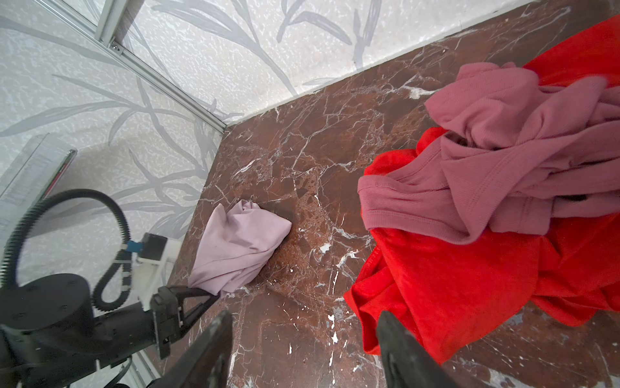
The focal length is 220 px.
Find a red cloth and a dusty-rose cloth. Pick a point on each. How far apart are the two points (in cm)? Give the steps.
Red cloth: at (453, 290), depth ≈ 20.0 cm
Dusty-rose cloth: at (524, 163), depth ≈ 18.0 cm
Offset across the image ≈ 11.5 cm
Depth offset = 20.0 − 18.0 = 2.0 cm
Distance = √(offset across the image² + depth offset²) = √(11.5² + 2.0²) = 11.7 cm
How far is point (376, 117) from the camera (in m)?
0.409
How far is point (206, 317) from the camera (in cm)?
49.8
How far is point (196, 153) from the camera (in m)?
0.831
